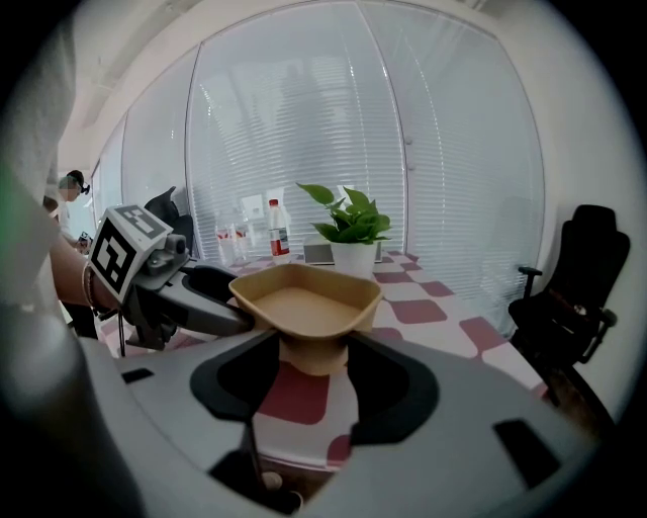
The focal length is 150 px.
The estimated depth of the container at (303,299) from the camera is 0.172 meters.
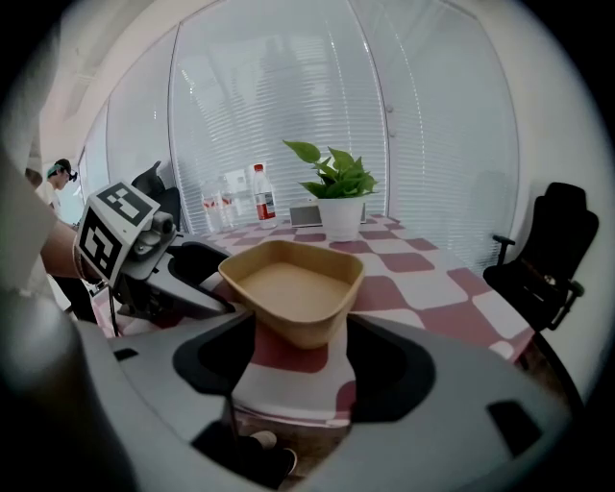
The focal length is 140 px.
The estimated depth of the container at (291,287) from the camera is 0.188 meters.
